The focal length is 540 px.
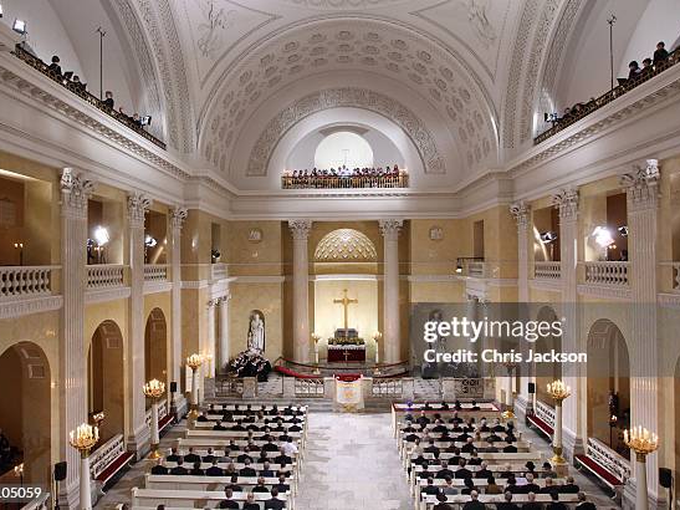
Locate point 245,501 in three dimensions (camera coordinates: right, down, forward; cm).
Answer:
(-182, 474, 1039)

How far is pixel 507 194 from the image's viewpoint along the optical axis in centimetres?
1923

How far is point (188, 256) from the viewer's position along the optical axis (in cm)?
1955

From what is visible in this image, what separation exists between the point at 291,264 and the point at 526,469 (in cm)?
1637

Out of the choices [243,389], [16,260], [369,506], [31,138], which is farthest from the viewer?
[243,389]

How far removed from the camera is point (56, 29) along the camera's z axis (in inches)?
569

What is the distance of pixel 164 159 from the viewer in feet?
54.6

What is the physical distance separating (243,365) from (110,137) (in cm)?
1243

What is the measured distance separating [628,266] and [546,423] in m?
6.71

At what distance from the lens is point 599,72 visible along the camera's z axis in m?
16.4

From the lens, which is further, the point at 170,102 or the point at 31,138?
the point at 170,102

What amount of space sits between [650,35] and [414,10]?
23.3 feet

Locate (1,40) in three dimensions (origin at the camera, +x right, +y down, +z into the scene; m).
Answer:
(-4.75, -3.01, 7.59)

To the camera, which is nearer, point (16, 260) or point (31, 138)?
point (31, 138)

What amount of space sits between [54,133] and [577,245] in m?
13.1

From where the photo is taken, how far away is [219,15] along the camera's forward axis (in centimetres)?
1721

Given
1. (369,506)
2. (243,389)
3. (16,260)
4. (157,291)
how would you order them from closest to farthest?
(369,506), (16,260), (157,291), (243,389)

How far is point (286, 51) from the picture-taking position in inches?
810

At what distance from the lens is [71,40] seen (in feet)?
49.9

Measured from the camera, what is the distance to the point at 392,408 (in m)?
19.1

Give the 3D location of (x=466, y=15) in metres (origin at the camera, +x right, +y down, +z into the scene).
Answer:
(4.06, -7.67, 17.29)

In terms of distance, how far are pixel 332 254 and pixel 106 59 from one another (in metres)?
14.8

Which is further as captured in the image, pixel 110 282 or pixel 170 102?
pixel 170 102
